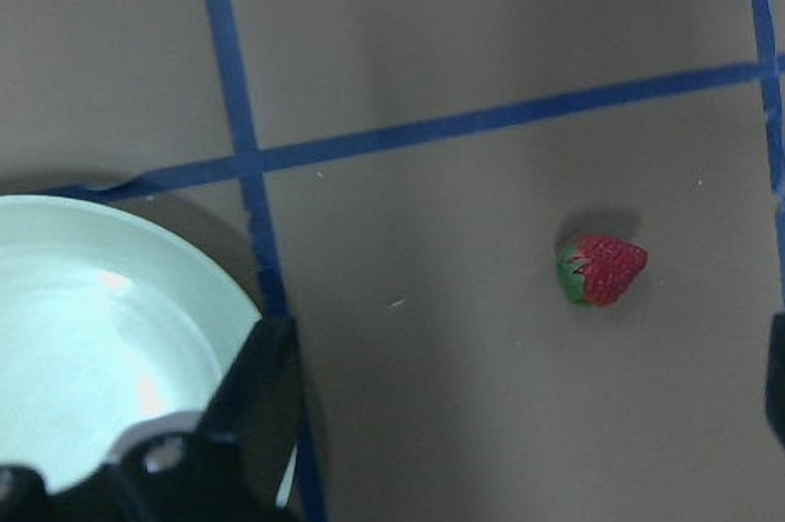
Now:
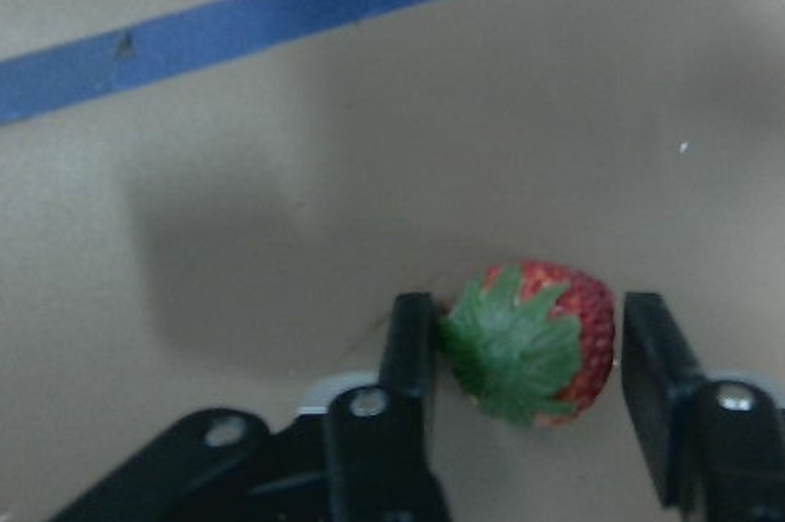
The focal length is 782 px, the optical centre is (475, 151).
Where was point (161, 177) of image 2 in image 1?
[488, 165]
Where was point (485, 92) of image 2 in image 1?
[615, 147]
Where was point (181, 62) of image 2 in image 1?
[503, 122]
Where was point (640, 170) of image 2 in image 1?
[680, 190]
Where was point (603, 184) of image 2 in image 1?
[663, 194]
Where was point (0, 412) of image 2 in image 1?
[415, 251]
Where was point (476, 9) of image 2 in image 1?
[615, 113]
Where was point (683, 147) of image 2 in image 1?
[701, 182]
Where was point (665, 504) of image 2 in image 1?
on the gripper
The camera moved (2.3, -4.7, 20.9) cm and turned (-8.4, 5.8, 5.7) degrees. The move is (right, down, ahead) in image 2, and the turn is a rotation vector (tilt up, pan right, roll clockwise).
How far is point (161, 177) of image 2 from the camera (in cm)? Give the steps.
In image 1: (488, 165)
Lens distortion: small
With the camera's turn undone = (488, 165) rotated by (8.4, -5.8, -5.7) degrees = (404, 52)
Parallax in x = 404 - 161 = 243 px
Pixels from centre = 404 - 475 = -71 px
Depth = (focal length * move right - pixels from centre * move ahead) / parallax = (782 * 2.3 - (-71) * 20.9) / 243 = (1798.6 - (-1483.9)) / 243 = 3282.5 / 243 = 13.5 cm
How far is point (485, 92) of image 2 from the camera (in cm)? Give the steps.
In image 1: (615, 147)
Lens distortion: small
With the camera's turn undone = (615, 147) rotated by (8.4, -5.8, -5.7) degrees = (529, 22)
Parallax in y = 22 - 92 = -70 px
Pixels from centre = 22 - 151 = -129 px
Depth = (focal length * move down - pixels from centre * move ahead) / parallax = (782 * (-4.7) - (-129) * 20.9) / (-70) = (-3675.4 - (-2696.1)) / (-70) = -979.3 / (-70) = 14.0 cm
